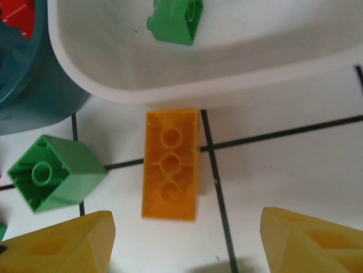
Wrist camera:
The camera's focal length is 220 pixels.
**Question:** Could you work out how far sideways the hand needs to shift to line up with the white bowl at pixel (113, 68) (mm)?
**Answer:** left by 48 millimeters

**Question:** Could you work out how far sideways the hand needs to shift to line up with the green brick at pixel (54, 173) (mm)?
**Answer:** left by 74 millimeters

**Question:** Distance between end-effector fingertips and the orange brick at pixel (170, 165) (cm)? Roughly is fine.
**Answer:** 5 centimeters

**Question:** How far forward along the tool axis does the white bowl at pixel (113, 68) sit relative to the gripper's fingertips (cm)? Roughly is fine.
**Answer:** 9 centimeters

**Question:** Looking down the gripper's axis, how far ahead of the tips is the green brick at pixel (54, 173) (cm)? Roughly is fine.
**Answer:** 4 centimeters

